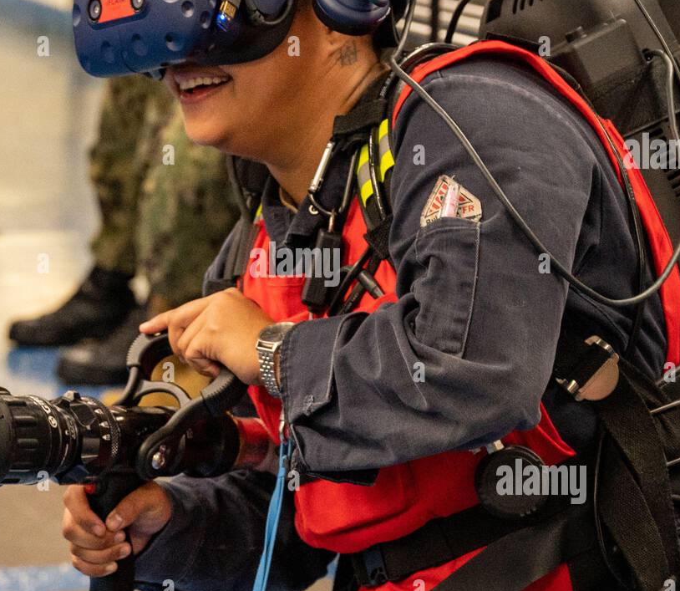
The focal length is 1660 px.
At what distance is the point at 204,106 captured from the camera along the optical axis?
1.84m

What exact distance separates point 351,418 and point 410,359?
0.31 ft

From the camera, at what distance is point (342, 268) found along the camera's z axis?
1807 millimetres

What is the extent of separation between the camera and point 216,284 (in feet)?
6.58

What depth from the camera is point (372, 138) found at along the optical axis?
1.77 metres

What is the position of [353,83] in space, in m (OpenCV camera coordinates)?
(0.02, -0.24, 1.89)

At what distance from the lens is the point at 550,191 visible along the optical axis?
5.17 ft

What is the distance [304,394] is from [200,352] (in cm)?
16

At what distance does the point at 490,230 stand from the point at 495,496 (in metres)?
0.30

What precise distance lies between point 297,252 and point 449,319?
0.34 metres

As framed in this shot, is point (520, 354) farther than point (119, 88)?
No

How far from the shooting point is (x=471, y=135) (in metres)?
1.61

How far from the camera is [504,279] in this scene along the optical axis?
1.55 metres

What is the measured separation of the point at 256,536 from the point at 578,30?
2.39 feet

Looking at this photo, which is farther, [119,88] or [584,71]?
[119,88]

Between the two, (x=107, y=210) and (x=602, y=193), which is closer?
(x=602, y=193)

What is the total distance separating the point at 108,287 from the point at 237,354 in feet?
11.0

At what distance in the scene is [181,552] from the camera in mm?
1972

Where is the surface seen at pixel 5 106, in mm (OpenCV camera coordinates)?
(-1734, -979, 8586)

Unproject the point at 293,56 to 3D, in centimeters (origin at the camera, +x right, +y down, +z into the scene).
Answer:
(-5, -26, 184)

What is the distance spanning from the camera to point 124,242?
495cm
